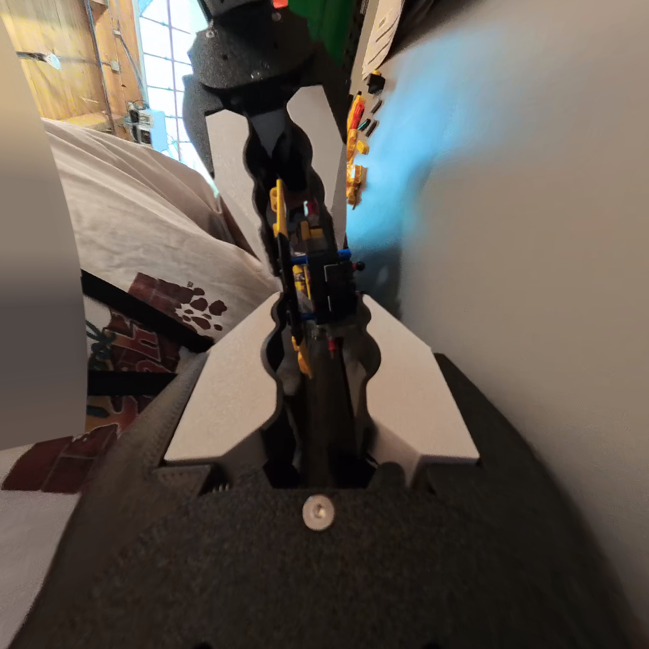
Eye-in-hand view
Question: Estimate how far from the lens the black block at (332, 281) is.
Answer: 13.5 cm

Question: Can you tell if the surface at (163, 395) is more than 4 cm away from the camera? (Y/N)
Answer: Y

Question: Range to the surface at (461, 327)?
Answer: 11.1 cm

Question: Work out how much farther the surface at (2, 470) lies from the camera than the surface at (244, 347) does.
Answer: 3.4 cm

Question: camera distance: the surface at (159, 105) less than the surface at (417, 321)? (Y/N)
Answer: N

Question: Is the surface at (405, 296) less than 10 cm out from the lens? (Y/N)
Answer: N

